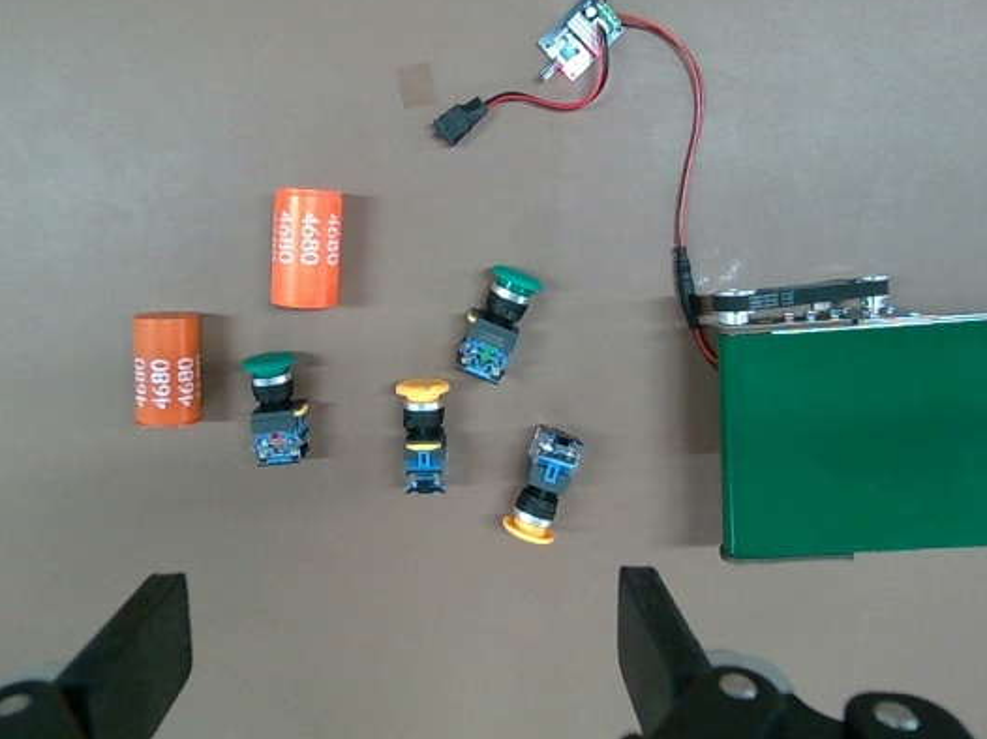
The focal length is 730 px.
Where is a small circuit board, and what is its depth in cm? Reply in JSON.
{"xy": [571, 45], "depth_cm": 49.7}
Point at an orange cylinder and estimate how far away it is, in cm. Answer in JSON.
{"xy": [167, 342], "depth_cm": 50.7}
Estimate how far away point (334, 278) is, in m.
0.510
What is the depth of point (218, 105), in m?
0.523
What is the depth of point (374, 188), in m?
0.525
